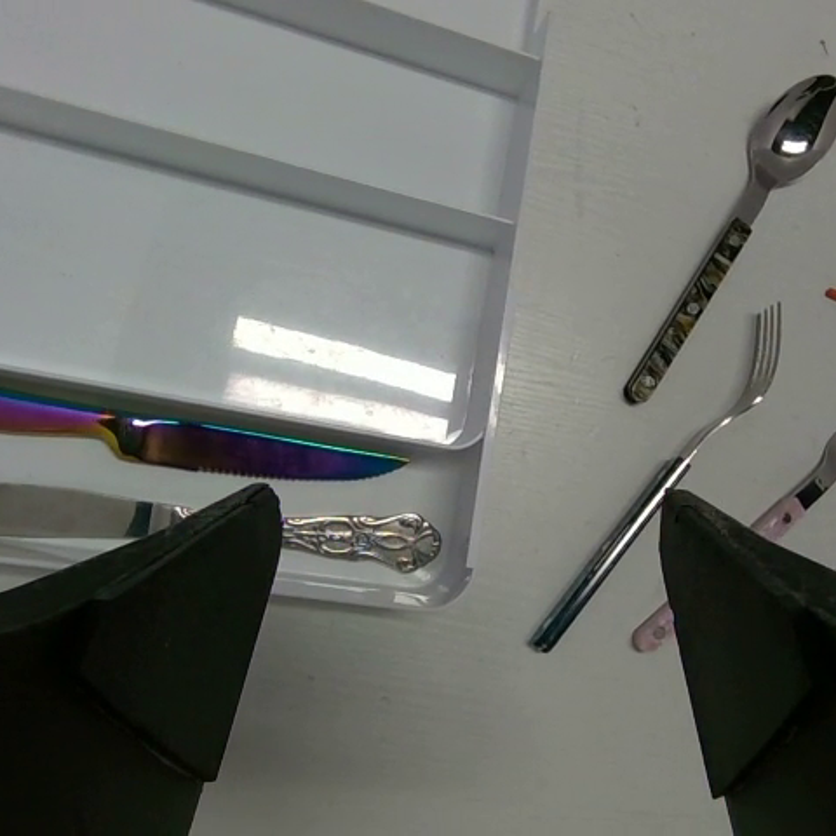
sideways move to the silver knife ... Left: 0.185 meters
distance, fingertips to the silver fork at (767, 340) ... 0.278 meters
